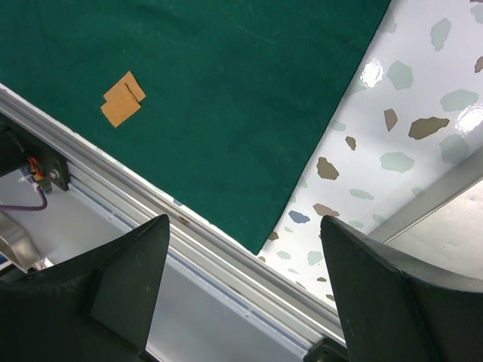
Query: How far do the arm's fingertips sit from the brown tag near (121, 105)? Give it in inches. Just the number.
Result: 8.2
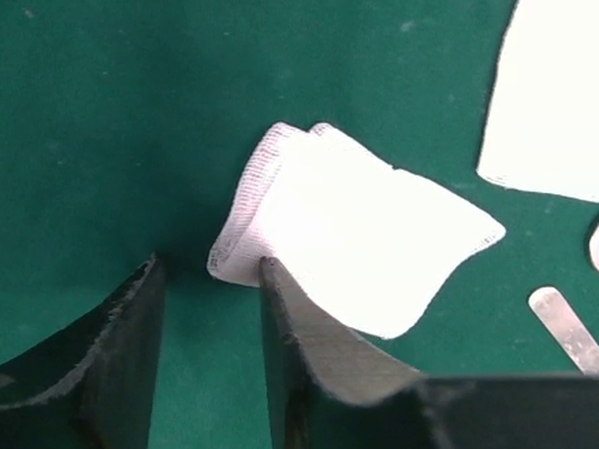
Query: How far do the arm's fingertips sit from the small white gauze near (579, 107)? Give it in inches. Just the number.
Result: 4.2
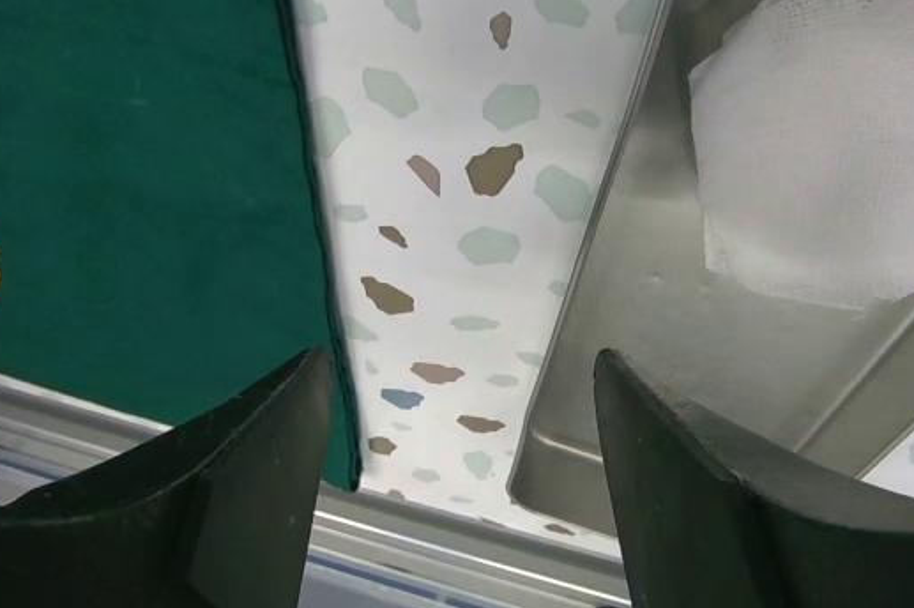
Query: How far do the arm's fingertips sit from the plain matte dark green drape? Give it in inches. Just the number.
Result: 5.6
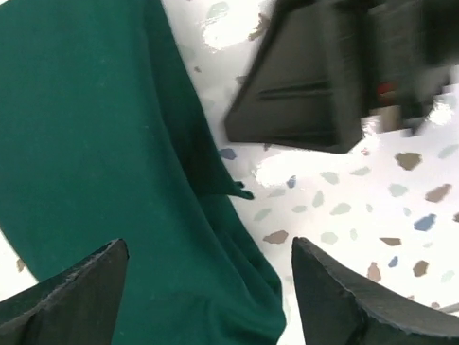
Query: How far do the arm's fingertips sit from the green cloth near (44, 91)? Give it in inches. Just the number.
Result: 7.3
